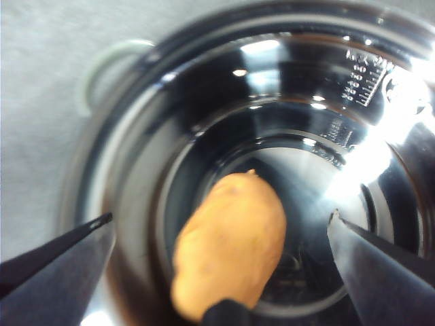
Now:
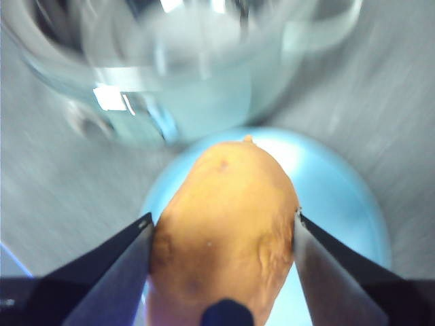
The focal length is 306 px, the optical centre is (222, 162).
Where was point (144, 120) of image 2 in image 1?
out of view
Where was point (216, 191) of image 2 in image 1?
moved
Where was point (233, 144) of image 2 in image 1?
moved
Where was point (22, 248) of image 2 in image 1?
out of view
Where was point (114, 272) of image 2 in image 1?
on the gripper
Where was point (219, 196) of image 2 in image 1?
moved
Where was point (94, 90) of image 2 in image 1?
out of view
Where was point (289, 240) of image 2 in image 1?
moved
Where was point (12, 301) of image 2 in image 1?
on the gripper
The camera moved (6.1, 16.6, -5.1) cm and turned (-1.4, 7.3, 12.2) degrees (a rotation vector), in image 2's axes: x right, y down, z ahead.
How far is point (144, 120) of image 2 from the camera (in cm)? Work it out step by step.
In image 1: out of view, so can't triangulate
Depth by eye ≈ 21.2 cm
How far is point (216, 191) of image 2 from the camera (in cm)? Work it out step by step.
In image 1: it moved, so can't triangulate
Depth by eye ≈ 11.7 cm
